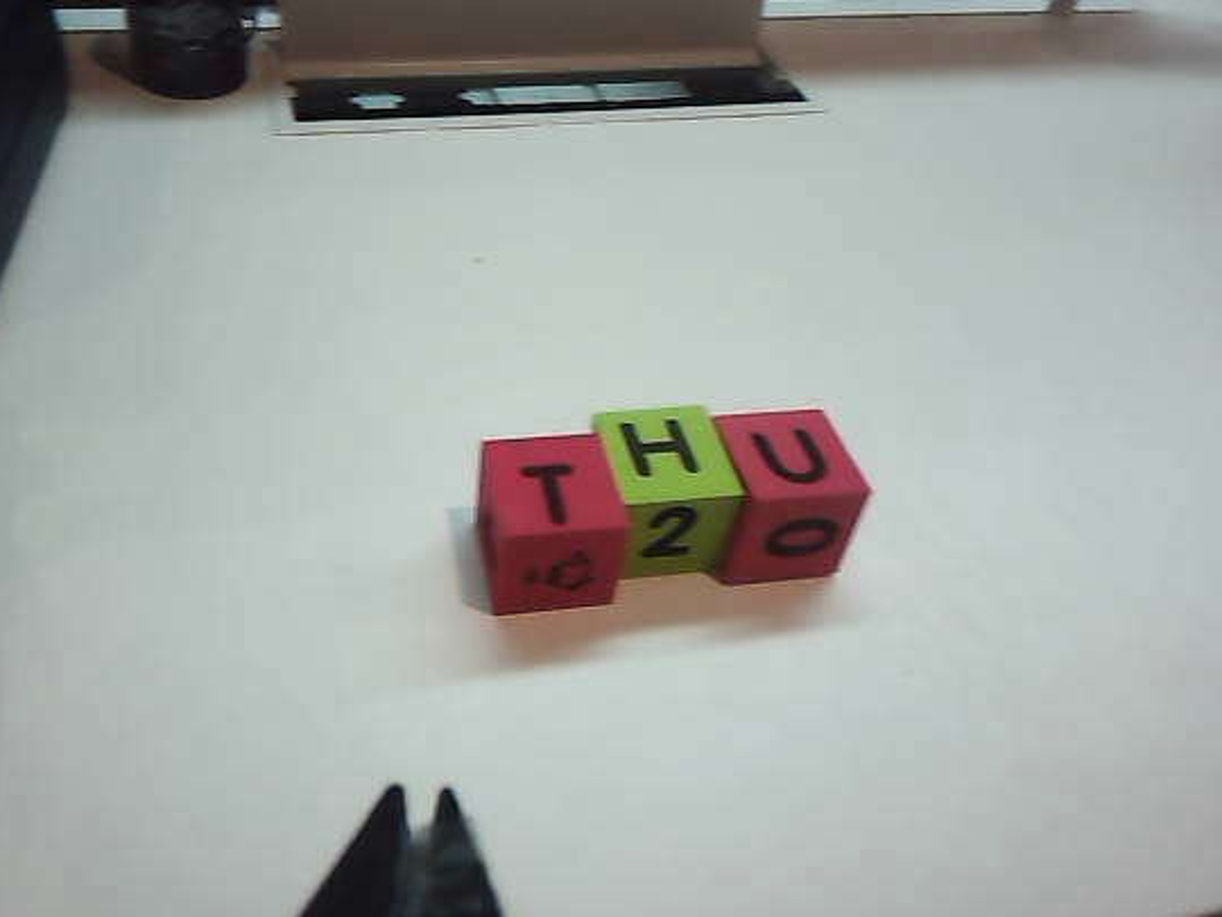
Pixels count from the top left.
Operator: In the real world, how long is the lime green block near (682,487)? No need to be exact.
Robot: I'd say 3 inches.
